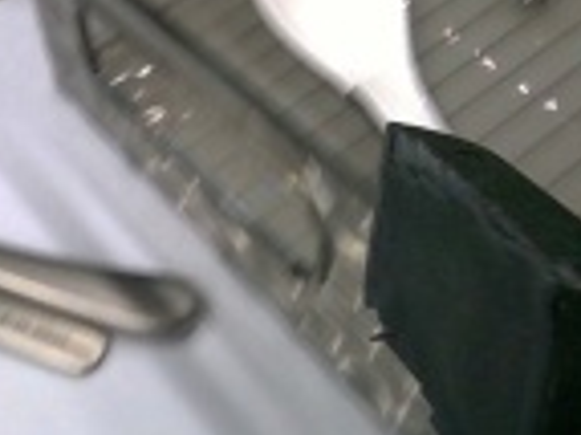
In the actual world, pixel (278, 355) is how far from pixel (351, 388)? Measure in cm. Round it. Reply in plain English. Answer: Approximately 2 centimeters.
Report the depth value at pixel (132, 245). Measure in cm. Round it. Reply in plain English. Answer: The depth is 23 centimeters.
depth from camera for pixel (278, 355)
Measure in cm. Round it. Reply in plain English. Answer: Approximately 22 centimeters.
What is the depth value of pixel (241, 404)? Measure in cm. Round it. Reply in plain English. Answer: Pixel (241, 404) sits about 21 centimeters away.
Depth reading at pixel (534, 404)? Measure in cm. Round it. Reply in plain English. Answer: It's about 8 centimeters away.
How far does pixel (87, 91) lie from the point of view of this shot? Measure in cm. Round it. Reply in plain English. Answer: It's about 24 centimeters away.
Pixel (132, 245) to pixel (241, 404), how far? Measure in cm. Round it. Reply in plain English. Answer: Estimated: 5 centimeters.
